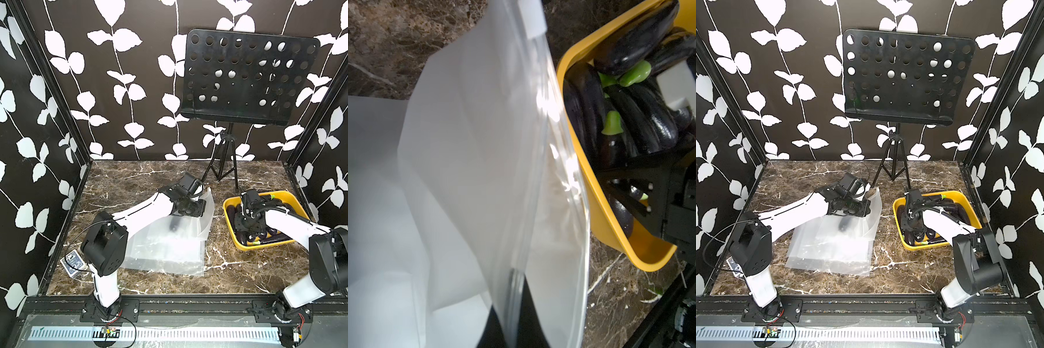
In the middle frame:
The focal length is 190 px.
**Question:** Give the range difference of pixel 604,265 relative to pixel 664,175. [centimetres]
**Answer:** 13.5 centimetres.

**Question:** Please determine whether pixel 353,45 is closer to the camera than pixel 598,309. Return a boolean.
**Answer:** True

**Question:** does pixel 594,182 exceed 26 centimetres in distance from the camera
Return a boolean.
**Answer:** False

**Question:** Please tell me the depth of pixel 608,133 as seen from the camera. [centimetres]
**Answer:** 22.4 centimetres.

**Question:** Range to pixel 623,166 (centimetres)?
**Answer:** 22.1 centimetres.

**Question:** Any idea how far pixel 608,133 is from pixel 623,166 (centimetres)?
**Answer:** 3.8 centimetres.

